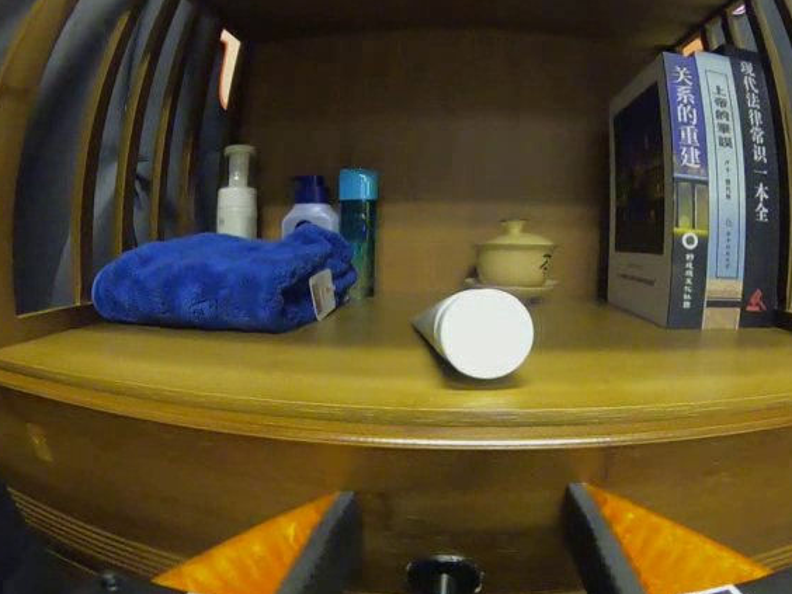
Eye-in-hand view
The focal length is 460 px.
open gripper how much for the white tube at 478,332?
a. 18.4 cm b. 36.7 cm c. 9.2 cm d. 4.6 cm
d
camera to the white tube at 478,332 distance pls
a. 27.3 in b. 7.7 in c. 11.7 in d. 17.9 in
b
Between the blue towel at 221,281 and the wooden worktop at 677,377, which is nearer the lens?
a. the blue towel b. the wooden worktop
b
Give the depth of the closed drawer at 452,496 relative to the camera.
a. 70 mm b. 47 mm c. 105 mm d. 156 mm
d
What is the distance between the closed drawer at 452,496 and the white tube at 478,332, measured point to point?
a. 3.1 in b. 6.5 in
a
